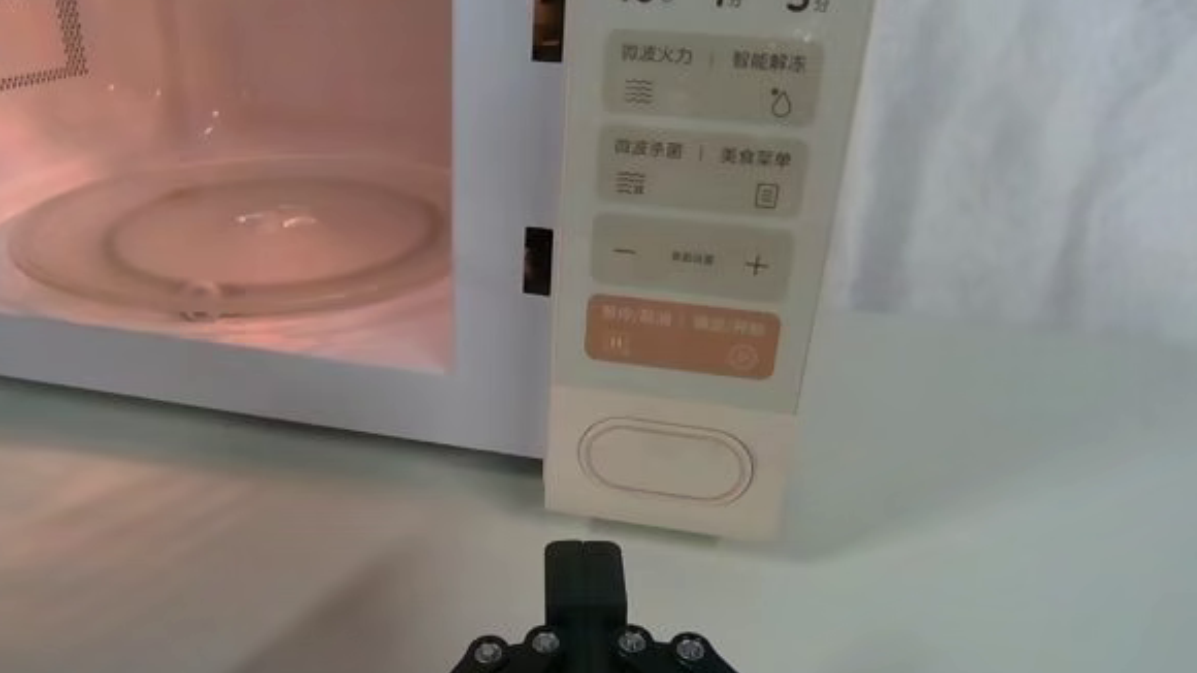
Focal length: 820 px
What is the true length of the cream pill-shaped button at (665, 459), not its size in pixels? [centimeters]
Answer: Approximately 5.8 centimeters.
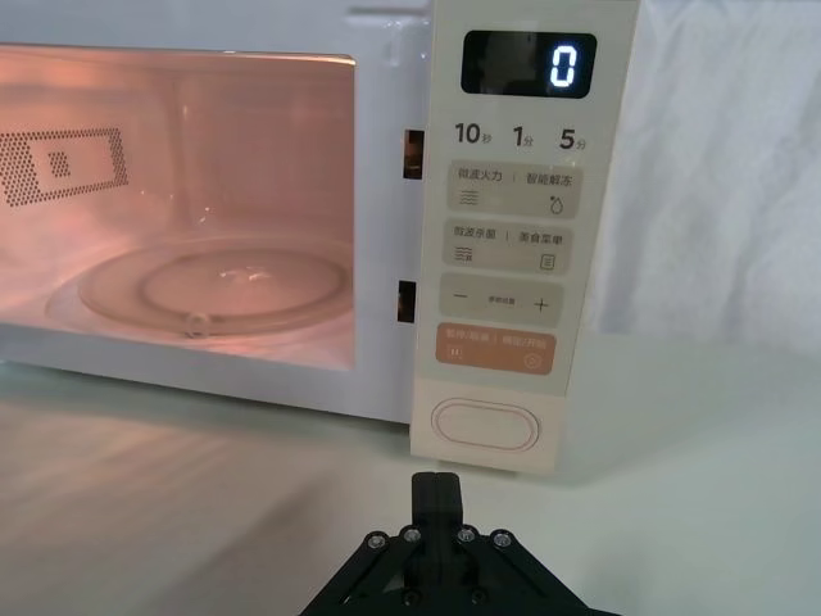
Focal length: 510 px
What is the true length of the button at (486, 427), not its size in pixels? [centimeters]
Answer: Approximately 5.7 centimeters.
